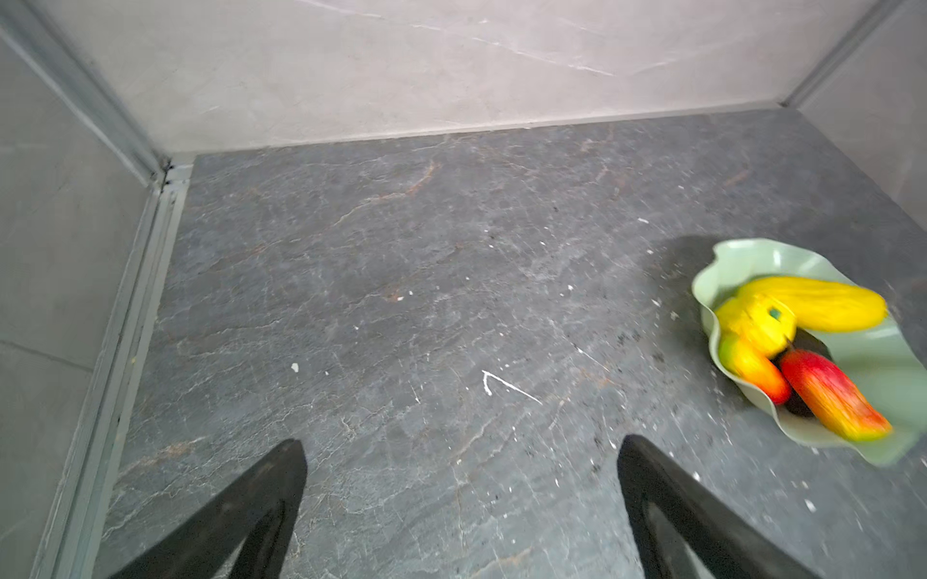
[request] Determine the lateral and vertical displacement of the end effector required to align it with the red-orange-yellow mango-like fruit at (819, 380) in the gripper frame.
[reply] 13.8 inches to the right; 5.5 inches down
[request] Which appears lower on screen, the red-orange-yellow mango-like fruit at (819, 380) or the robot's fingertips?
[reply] the robot's fingertips
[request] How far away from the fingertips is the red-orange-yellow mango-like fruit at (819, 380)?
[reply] 16.3 inches
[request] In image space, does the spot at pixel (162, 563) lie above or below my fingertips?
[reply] below
